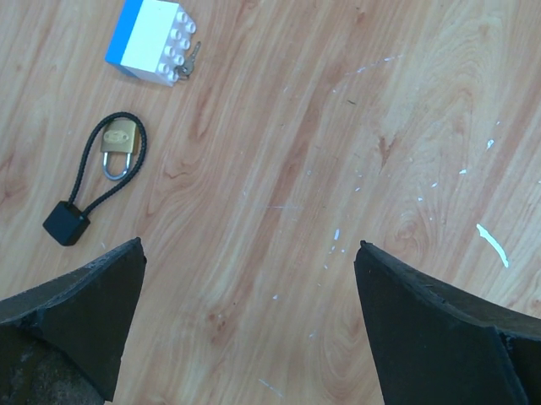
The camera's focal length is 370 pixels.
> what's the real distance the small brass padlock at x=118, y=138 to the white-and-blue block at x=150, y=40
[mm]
93 millimeters
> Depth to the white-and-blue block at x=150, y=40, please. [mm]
315 millimeters
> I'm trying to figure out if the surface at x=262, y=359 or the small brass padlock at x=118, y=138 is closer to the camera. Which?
the surface at x=262, y=359
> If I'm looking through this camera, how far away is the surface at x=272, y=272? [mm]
297 millimeters
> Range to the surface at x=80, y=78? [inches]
14.7 inches
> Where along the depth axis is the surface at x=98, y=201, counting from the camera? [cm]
33.8 centimeters
